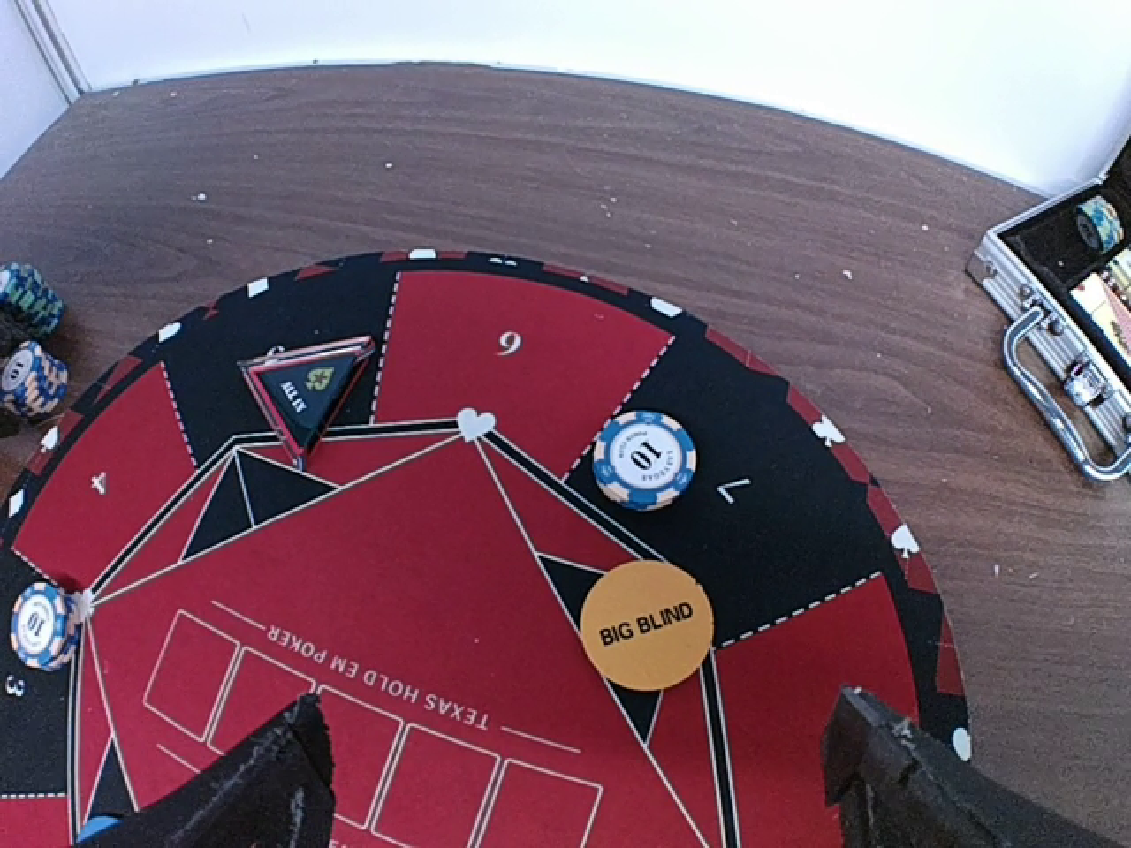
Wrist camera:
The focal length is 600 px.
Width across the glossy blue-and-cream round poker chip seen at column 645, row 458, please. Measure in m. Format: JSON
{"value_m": 0.040}
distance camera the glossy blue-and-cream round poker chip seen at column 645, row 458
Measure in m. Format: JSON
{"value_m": 0.232}
